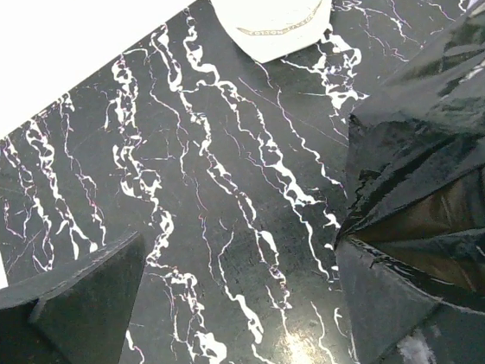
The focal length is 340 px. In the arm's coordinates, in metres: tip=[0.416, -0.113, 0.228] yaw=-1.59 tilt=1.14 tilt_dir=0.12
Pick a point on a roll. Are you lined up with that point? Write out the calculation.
Roll: pixel (276, 13)
Spot straight below the gripper: (299, 266)
Offset right in the picture: about -0.003 m
Offset up in the picture: about 0.241 m
Picture right, in the arm's axes = (cos(yaw), sin(yaw)) = (cos(-1.59), sin(-1.59)) = (-0.019, -1.000)
Picture up, in the arm's axes = (-sin(yaw), cos(yaw)) = (1.000, -0.019)
Move = offset right * picture right + offset up * picture up = -0.003 * (-0.019, -1.000) + 0.241 * (1.000, -0.019) = (0.241, -0.002) m
Target = tip + move = (0.416, -0.113) + (0.241, -0.002) = (0.657, -0.115) m
Length of the move = sqrt(0.241^2 + (-0.002)^2) = 0.241 m
Lined up (within 0.02 m)? 0.241 >= 0.02, so no
